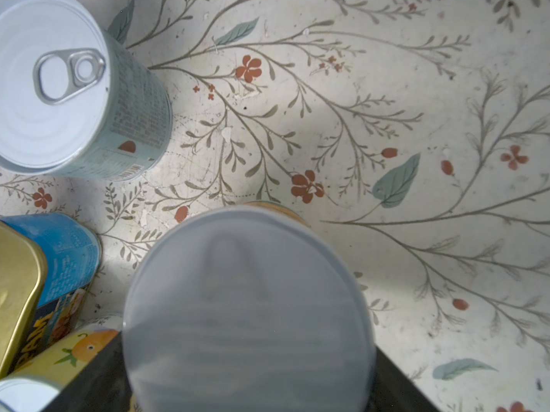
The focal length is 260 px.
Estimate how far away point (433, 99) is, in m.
0.144
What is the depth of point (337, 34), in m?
0.151
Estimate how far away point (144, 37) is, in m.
0.169
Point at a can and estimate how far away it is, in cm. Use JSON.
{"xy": [66, 109], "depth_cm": 11.2}
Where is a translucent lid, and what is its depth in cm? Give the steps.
Position in the image: (249, 344)
Edges: (124, 320), (368, 320)
Apparent span = 368 − 124 = 244 px
Real span ≈ 6.8 cm
Distance from the camera = focal length × real span / apparent span = 260 × 6.8 / 244 = 7.2 cm
